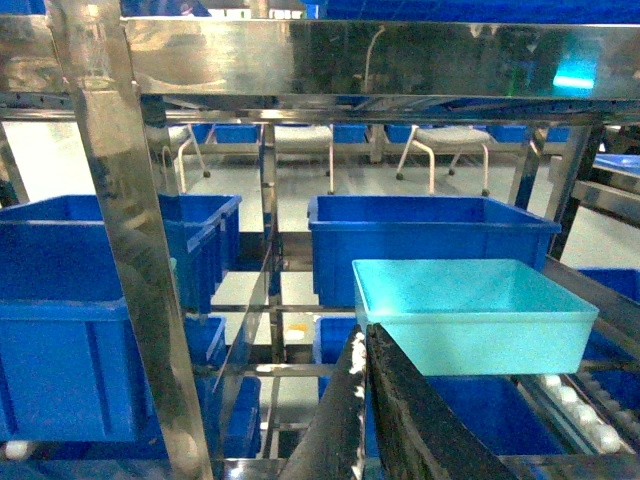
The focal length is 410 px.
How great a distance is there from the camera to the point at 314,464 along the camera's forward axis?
0.201ft

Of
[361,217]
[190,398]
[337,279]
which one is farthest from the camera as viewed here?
[361,217]

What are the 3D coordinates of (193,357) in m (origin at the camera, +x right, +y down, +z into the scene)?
(-0.103, 0.084, 0.314)

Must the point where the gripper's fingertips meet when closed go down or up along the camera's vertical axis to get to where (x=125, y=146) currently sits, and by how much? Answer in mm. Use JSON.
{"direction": "up", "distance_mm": 81}

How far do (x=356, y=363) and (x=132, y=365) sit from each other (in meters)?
0.41

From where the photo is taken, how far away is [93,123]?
22.7cm

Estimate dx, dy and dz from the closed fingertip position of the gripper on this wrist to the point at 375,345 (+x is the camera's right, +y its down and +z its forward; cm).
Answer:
(0.2, -0.1, -0.9)

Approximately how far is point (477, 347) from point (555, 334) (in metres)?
0.11

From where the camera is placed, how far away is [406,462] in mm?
73

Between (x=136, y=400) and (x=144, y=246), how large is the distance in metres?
0.25

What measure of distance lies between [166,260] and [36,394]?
284 millimetres

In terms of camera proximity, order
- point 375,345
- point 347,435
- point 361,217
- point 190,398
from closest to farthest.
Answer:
point 347,435 < point 375,345 < point 190,398 < point 361,217

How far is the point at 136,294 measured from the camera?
27.8 centimetres

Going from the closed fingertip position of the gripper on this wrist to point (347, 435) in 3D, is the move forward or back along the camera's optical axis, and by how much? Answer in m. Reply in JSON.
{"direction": "back", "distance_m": 0.034}

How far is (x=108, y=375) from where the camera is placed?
41.3 centimetres

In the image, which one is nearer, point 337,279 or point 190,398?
point 190,398

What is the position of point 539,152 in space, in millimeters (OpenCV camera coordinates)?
(542, -247, 1036)

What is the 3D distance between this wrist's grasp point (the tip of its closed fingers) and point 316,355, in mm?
1036

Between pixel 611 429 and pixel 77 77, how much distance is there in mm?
665

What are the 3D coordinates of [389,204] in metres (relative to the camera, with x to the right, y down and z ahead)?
(0.169, -0.121, 1.106)

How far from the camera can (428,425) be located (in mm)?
68

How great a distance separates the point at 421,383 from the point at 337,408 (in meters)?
0.02

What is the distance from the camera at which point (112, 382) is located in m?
0.42

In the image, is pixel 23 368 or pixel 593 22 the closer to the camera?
pixel 593 22

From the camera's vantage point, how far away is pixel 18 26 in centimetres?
21.1

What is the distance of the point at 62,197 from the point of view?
40.49 inches

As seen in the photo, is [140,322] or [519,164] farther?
[519,164]
